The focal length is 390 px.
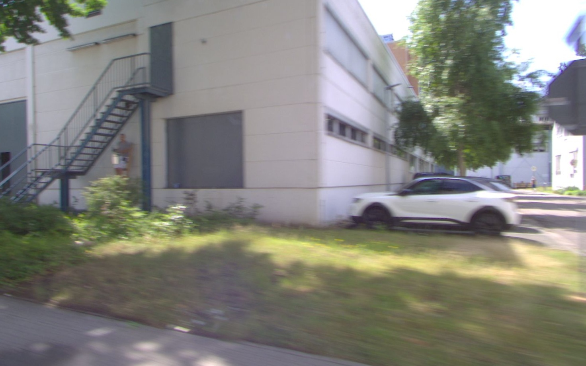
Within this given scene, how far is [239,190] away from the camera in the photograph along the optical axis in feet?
38.7

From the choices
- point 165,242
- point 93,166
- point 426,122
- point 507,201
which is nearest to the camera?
point 165,242

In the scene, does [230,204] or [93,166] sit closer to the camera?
[230,204]

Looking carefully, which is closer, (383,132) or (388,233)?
(388,233)

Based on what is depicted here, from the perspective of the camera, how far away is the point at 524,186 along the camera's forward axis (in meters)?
59.7

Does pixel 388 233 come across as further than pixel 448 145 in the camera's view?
No

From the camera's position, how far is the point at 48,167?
1555 cm

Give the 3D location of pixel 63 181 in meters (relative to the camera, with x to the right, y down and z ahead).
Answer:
(-8.34, -0.06, 13.83)

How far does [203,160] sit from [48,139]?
7.78 metres

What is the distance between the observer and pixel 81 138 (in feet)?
48.3

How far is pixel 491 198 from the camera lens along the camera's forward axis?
936 cm

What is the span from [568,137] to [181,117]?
10.5 meters

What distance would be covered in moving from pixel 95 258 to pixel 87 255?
234mm

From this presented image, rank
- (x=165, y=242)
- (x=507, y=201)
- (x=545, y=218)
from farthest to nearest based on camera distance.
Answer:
(x=545, y=218)
(x=507, y=201)
(x=165, y=242)

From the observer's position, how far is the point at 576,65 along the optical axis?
4.97 metres

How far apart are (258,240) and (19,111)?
14.6 meters

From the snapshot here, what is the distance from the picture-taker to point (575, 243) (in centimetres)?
1005

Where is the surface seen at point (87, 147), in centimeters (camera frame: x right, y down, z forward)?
(-701, -116, 1300)

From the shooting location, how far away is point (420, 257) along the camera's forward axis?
678 cm

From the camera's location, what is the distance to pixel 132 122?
13.7 metres

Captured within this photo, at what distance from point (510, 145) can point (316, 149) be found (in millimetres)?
10915

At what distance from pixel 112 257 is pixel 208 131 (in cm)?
660

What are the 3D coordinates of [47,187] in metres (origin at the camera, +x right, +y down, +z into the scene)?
(-8.29, 0.16, 12.81)
